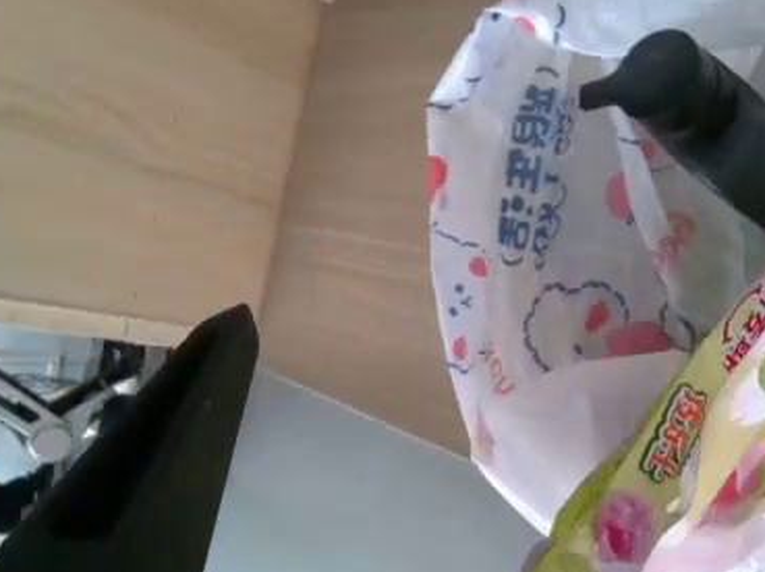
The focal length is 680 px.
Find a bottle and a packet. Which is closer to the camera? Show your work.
Bottle: at (728, 133), depth ≈ 25.1 cm
Packet: at (718, 423), depth ≈ 19.6 cm
Comparison: 19.6 < 25.1
Answer: packet
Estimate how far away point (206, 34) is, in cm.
52.3
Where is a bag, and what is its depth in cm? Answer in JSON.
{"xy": [498, 218], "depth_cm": 40.0}
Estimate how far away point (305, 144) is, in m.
0.595
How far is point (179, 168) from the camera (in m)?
0.537
